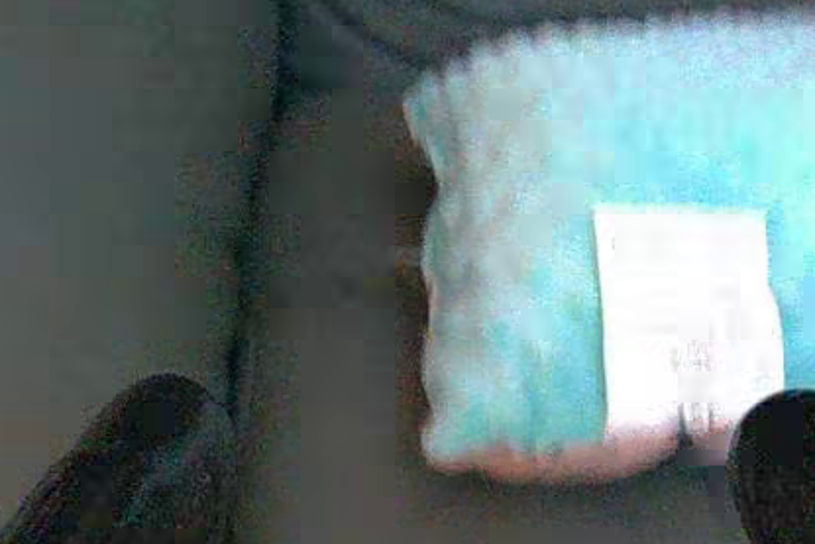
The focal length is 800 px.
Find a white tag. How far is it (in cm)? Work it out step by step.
Position in the image: (690, 313)
Edge pixels: (683, 207), (698, 437)
Size in the image = √((698 - 683)² + (437 - 207)²) = 230 px
Real size ≈ 6.5 cm
Distance = focal length × real size / size in the image = 800 × 6.5 / 230 = 22.6 cm
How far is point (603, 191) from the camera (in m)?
0.23
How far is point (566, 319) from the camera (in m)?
0.22
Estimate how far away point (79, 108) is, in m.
0.23
